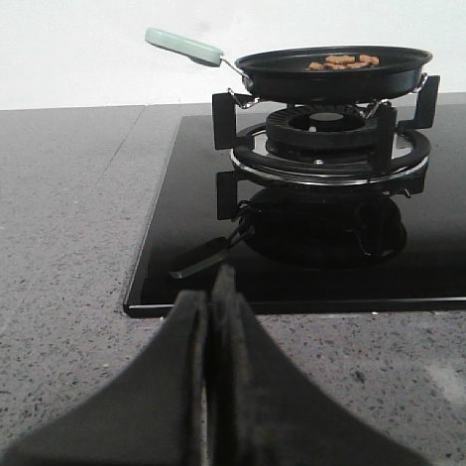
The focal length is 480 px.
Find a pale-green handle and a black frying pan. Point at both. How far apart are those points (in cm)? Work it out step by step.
Pale-green handle: pixel (207, 55), depth ≈ 39.0 cm
Black frying pan: pixel (278, 81), depth ≈ 37.3 cm
Gap in the image plane ≈ 6.0 cm
Depth gap = 39.0 − 37.3 = 1.7 cm
Distance = √(gap in the image plane² + depth gap²) = √(6.0² + 1.7²) = 6.2 cm
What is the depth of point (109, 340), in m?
0.232
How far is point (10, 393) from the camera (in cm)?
20.5
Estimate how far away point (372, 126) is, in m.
0.397
